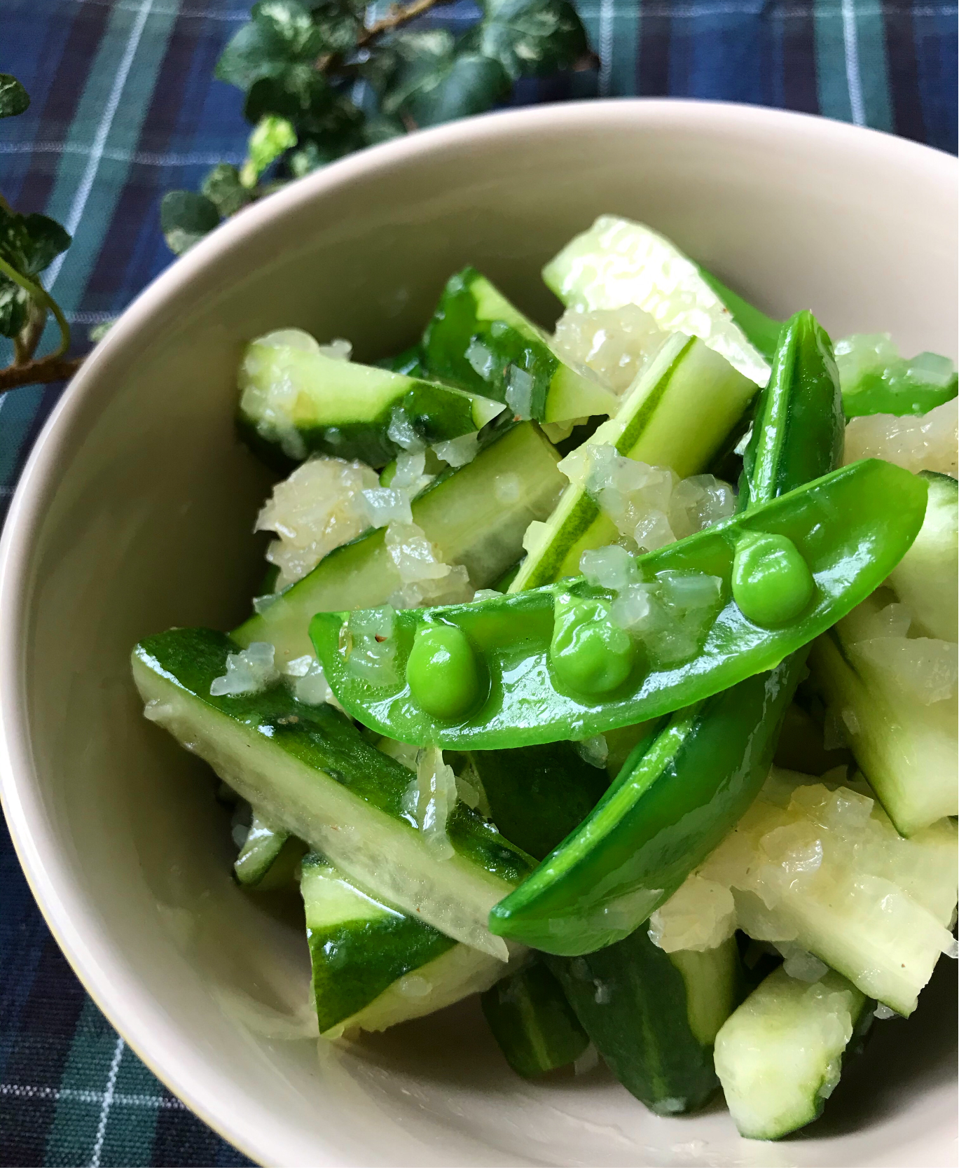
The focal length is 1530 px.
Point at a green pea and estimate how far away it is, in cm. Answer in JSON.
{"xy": [443, 671], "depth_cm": 15.4}
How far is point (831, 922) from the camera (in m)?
0.159
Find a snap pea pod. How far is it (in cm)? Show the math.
Pixel: (719, 722)
Edge pixels: (590, 944), (829, 348)
Span in the image = √((829 − 590)² + (944 − 348)²) = 642 px
Real span ≈ 6.4 cm
Depth = focal length × real span / span in the image = 1530 × 6.4 / 642 = 15.3 cm
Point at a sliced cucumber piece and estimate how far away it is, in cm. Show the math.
Pixel: (330, 786)
Edge pixels: (136, 646), (505, 947)
Span in the image = √((505 − 136)² + (947 − 646)²) = 476 px
Real span ≈ 5.3 cm
Depth = focal length × real span / span in the image = 1530 × 5.3 / 476 = 17.0 cm
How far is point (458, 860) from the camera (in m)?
0.162
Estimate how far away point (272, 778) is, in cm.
17.1
